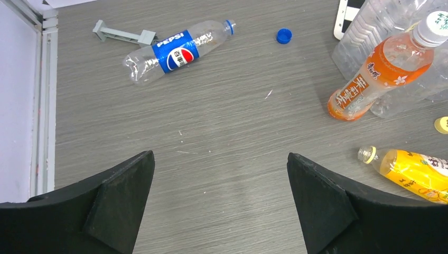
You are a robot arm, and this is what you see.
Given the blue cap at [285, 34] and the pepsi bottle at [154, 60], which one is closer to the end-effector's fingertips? the pepsi bottle
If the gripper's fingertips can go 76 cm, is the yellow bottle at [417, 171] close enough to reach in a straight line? yep
